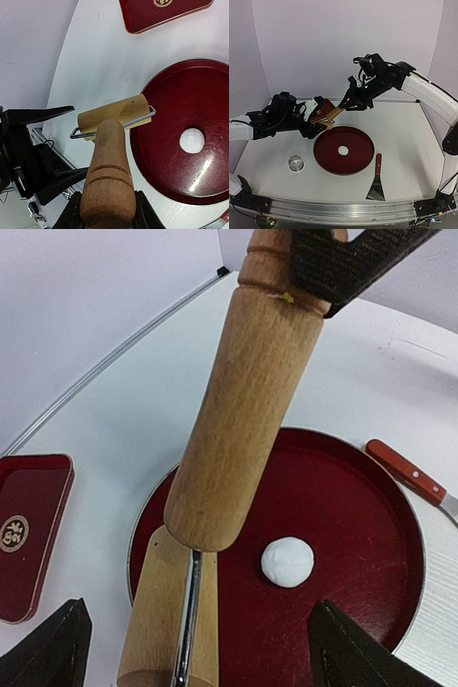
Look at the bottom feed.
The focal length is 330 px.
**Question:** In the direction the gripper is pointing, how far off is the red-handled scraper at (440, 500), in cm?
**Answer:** About 18.5 cm

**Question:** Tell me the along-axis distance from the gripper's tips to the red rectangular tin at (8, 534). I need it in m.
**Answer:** About 0.238 m

